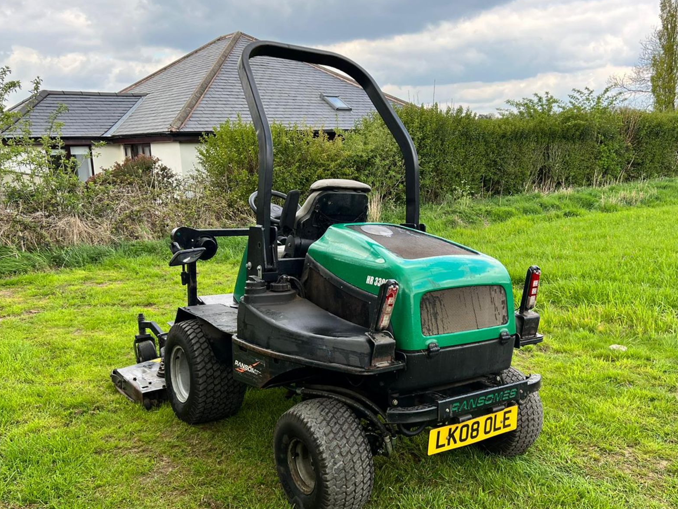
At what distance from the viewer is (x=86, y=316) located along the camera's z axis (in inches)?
230

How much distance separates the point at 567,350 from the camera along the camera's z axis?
4.60 metres

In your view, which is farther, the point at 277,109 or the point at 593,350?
the point at 277,109

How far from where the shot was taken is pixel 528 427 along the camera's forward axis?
118 inches

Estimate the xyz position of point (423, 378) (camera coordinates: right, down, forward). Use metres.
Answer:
(0.36, 0.54, 2.56)

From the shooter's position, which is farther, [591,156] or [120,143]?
[120,143]

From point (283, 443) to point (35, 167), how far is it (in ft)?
24.5

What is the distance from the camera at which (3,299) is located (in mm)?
6588

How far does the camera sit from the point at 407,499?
272 cm

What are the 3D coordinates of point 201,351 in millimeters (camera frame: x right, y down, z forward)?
(-783, 555, 3409)

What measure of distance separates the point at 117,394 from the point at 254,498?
1670 mm

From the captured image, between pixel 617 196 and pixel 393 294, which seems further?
pixel 617 196

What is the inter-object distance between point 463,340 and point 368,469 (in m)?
0.70

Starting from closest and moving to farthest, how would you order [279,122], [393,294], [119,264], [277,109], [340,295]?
1. [393,294]
2. [340,295]
3. [119,264]
4. [279,122]
5. [277,109]

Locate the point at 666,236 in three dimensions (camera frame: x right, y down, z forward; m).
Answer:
(4.59, -0.25, 8.28)

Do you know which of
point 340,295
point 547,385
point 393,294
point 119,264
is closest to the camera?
point 393,294

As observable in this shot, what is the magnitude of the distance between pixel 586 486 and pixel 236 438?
1862mm

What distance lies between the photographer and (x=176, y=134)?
17.6m

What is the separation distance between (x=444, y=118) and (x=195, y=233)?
8.51 m

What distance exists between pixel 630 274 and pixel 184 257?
4735 mm

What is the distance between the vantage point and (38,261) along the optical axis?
7.98 m

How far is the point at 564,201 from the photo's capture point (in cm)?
1195

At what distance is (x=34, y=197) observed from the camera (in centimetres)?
868
